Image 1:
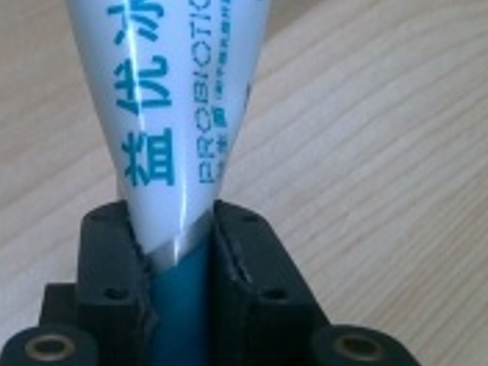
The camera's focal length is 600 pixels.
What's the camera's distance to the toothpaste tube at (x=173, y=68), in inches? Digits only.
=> 3.6
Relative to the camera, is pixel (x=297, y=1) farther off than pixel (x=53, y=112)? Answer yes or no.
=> Yes
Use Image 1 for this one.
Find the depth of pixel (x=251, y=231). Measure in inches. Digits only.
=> 3.8
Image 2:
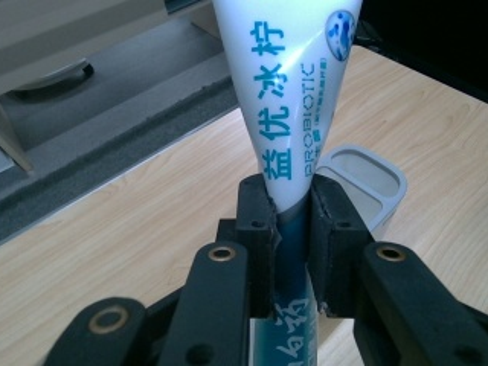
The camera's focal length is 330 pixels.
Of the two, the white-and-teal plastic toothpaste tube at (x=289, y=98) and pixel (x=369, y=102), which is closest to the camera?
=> white-and-teal plastic toothpaste tube at (x=289, y=98)
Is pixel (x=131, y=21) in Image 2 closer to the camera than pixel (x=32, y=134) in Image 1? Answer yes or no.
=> No
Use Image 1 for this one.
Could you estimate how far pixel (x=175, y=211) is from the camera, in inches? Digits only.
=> 3.6
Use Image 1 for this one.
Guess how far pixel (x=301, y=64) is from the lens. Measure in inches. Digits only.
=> 9.1
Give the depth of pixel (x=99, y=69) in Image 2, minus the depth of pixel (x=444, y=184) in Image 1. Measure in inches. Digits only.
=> 61.4
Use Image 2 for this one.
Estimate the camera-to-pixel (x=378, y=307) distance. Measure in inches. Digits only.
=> 2.5
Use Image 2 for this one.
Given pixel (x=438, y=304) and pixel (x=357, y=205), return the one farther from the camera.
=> pixel (x=357, y=205)
